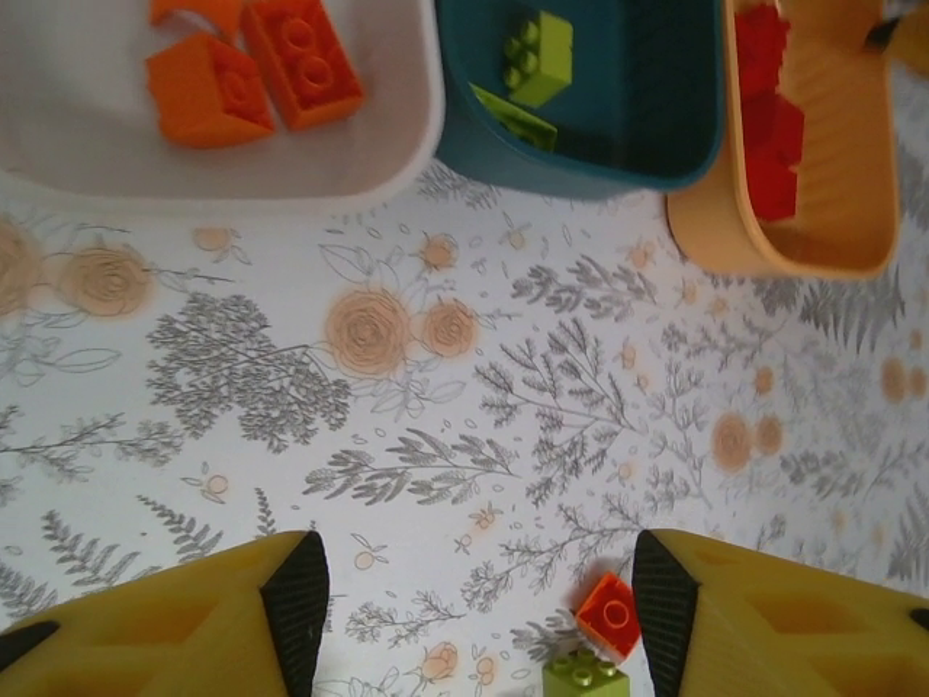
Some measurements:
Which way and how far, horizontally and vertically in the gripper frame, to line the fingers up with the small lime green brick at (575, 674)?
Shift 0.051 metres to the right and 0.198 metres down.
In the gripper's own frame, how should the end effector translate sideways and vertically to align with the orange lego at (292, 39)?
Aligning the claw with the orange lego at (292, 39) in gripper coordinates takes 0.076 metres to the left and 0.086 metres up.
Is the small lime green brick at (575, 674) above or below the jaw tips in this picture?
The small lime green brick at (575, 674) appears below the jaw tips in the picture.
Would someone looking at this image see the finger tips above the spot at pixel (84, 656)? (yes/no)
Yes.
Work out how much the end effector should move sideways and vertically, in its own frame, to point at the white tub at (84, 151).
The alignment correction needed for the white tub at (84, 151) in the gripper's own frame is 0.148 metres to the left and 0.047 metres up.
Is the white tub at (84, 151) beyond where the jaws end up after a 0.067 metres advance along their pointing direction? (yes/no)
Yes.
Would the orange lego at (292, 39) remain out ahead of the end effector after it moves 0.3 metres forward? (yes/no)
No.
